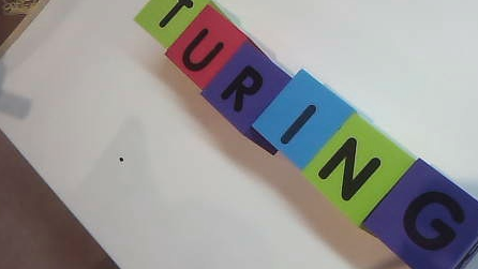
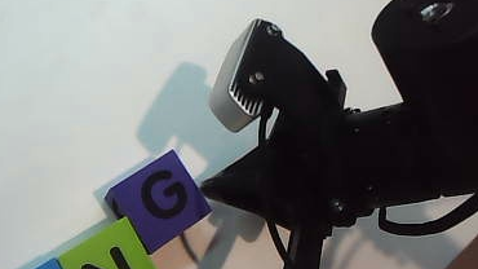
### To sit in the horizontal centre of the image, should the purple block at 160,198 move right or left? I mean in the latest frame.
right

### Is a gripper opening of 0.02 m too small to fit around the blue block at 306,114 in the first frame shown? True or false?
true

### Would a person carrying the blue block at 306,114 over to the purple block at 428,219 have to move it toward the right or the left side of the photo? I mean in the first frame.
right

